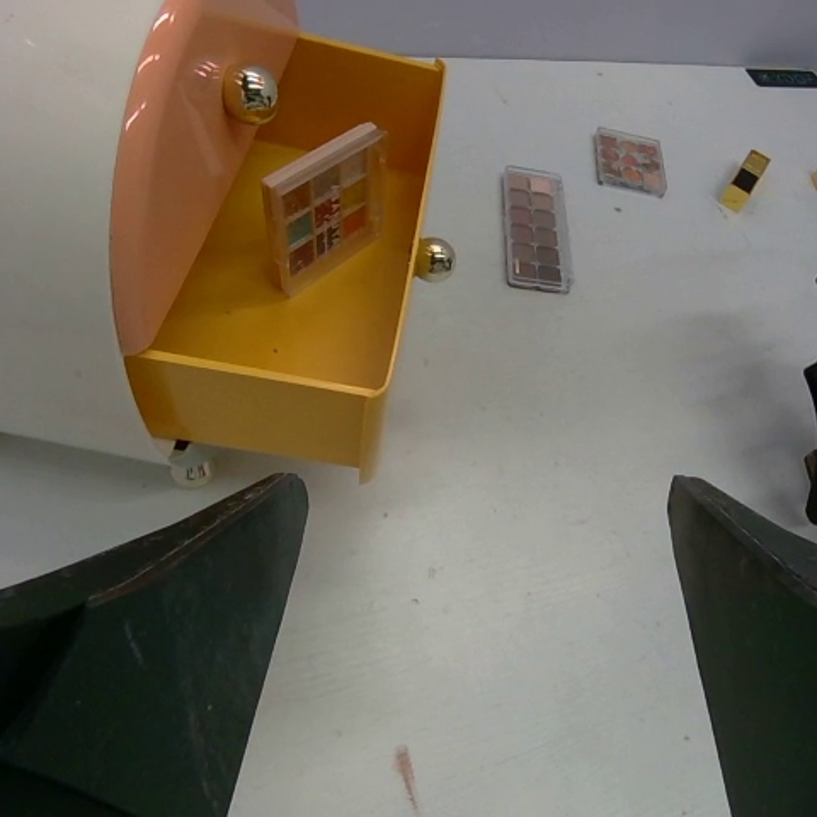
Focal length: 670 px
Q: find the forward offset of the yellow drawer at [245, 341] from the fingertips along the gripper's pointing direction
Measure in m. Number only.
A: 0.157
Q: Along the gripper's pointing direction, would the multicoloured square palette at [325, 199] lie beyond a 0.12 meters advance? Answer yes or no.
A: yes
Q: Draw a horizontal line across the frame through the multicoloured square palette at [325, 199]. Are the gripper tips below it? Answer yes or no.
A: yes
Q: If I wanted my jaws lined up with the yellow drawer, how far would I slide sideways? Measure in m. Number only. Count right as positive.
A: -0.127
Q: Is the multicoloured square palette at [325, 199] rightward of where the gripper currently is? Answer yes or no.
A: no
